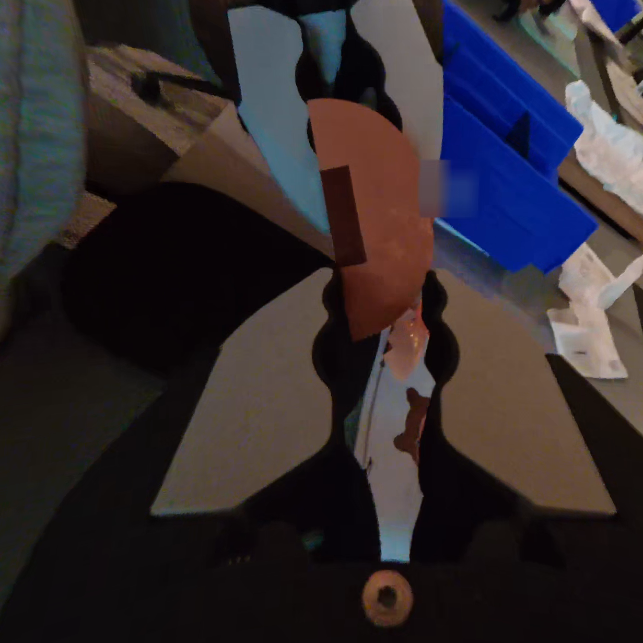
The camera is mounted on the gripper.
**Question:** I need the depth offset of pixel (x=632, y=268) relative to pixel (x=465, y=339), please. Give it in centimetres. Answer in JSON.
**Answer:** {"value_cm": 34.1}

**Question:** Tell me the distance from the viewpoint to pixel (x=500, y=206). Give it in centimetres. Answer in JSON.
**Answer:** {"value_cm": 36.3}

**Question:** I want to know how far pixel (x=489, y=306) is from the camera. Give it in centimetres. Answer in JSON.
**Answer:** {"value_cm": 10.1}

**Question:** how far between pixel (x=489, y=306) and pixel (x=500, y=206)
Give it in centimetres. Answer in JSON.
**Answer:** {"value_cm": 30.9}

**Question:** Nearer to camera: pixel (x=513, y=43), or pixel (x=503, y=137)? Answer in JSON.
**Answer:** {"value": "pixel (x=503, y=137)"}

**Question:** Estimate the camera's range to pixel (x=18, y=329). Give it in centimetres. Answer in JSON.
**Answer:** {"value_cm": 23.4}

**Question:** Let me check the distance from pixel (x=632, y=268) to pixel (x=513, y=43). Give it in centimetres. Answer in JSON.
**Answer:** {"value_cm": 49.5}

